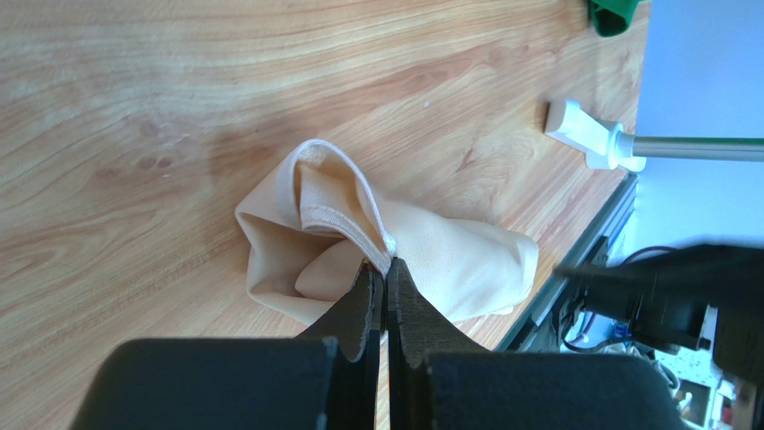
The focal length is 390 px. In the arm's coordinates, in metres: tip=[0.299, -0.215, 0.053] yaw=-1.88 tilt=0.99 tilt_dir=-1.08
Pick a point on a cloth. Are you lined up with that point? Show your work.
Cloth: at (319, 223)
Going straight down, the gripper lands at: (329, 248)
Offset right in the image ≈ -0.027 m
Offset up in the image ≈ 0.021 m
Image right, in the arm's axes = (cos(yaw), sin(yaw)) = (cos(-1.88), sin(-1.88)) = (-0.304, -0.953)
Image up, in the arm's axes = (-sin(yaw), cos(yaw)) = (0.953, -0.304)
Move = offset right × image right + offset up × image up = -0.027 × (-0.304, -0.953) + 0.021 × (0.953, -0.304) = (0.028, 0.019) m
New position = tip + move = (0.299, -0.215) + (0.028, 0.019) = (0.327, -0.196) m
Distance to move = √(0.028² + 0.019²) = 0.034 m
Lined up (within 0.02 m)? 0.034 ≥ 0.02, so no
